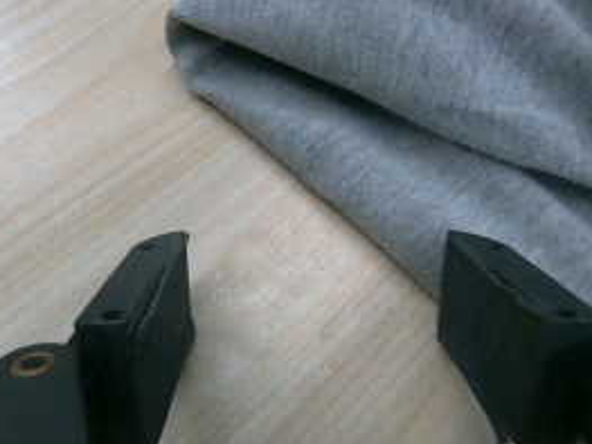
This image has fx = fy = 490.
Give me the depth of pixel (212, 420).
10.2 cm
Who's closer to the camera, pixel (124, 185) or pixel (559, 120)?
Pixel (559, 120)
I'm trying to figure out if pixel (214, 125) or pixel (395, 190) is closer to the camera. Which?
Pixel (395, 190)
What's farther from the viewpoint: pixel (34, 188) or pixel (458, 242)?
Pixel (34, 188)
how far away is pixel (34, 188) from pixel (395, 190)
9.2 cm
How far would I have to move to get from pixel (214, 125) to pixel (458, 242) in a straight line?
7.8 cm
